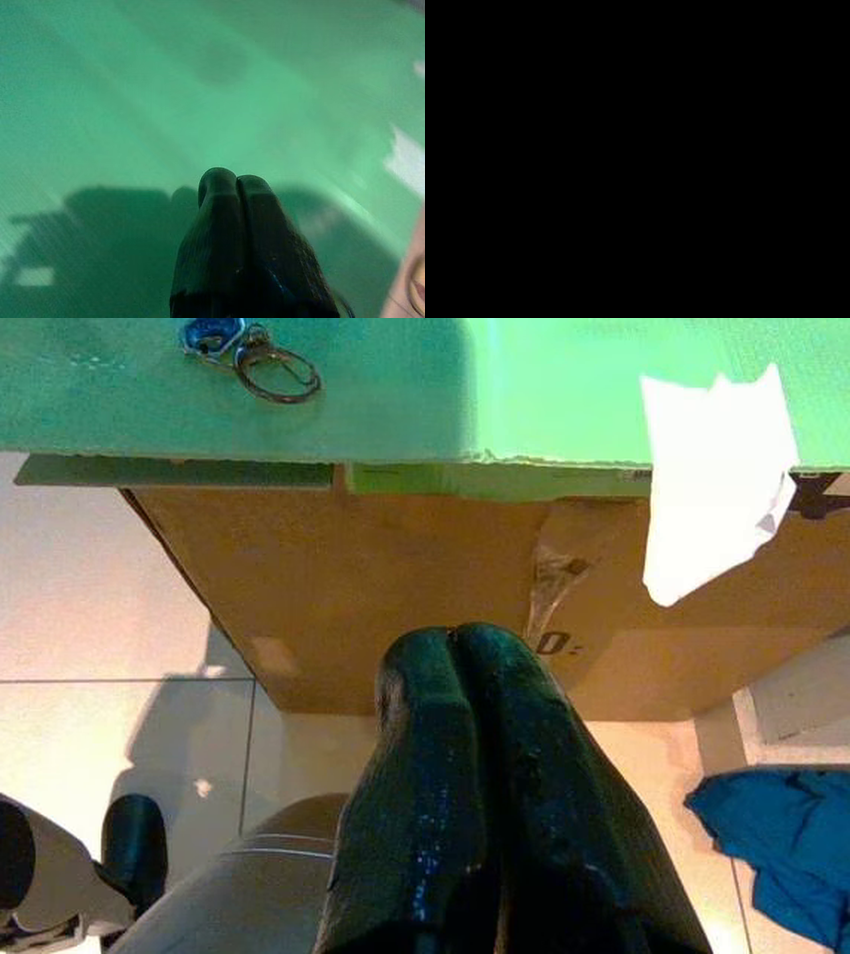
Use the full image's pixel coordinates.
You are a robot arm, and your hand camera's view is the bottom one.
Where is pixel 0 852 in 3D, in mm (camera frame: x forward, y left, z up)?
(382, 268, -137)

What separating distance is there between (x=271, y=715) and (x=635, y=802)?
2.333 ft

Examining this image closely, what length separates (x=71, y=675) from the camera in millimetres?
746

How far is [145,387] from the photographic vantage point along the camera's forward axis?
0.601 feet

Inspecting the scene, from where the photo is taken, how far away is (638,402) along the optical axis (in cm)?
18.6

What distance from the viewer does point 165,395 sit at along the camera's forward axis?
0.596ft

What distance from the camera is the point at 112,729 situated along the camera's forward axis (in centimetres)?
72.5

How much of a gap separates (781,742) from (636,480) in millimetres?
567

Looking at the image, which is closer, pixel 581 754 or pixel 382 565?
pixel 581 754

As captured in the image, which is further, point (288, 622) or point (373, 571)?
point (288, 622)

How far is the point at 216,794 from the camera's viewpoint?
70.2 cm

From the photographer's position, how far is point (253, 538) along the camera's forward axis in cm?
37.5

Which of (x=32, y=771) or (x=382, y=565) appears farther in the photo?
(x=32, y=771)

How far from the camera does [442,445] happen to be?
0.178 m

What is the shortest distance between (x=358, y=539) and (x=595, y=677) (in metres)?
0.334

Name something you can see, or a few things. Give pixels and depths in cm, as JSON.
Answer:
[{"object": "keys", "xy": [251, 350], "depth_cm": 18.6}]

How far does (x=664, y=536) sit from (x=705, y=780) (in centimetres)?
64.7

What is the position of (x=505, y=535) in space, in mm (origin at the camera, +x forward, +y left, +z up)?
(362, -49, 62)
